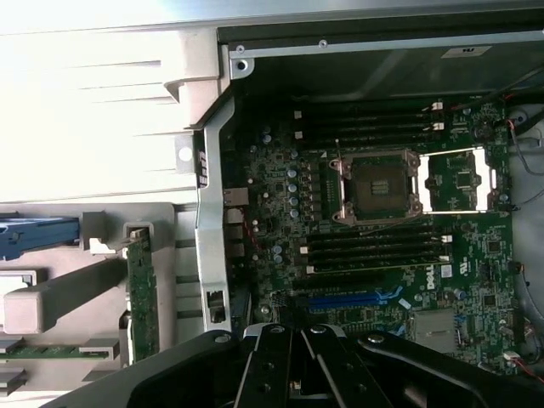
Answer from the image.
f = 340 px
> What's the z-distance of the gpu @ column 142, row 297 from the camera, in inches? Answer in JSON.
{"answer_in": 12.2}
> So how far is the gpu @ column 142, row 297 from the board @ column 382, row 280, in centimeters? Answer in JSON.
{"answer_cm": 24.2}
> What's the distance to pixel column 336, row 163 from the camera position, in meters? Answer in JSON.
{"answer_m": 0.349}
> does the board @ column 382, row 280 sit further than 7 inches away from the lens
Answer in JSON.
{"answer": true}
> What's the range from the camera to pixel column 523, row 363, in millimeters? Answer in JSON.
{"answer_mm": 354}
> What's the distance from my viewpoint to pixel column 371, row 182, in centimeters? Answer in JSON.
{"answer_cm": 34.9}
